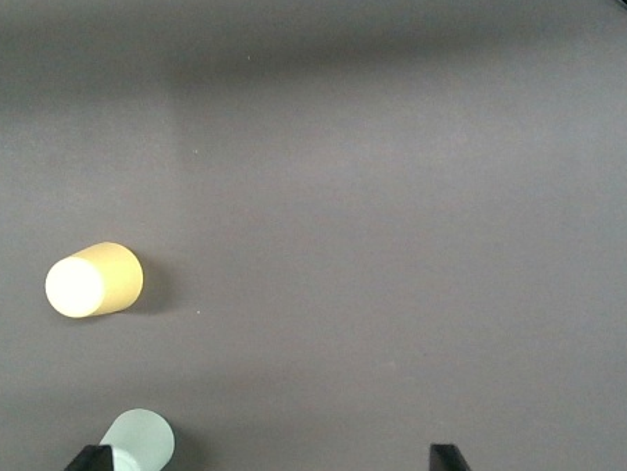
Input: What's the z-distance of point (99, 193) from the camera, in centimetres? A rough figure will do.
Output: 57
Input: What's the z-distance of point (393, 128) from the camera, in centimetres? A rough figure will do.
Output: 57
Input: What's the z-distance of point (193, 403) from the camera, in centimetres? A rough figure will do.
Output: 58
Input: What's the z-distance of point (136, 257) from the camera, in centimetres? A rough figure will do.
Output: 57
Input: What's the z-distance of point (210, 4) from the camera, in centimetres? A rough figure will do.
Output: 56
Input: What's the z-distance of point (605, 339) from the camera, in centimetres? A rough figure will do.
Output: 58
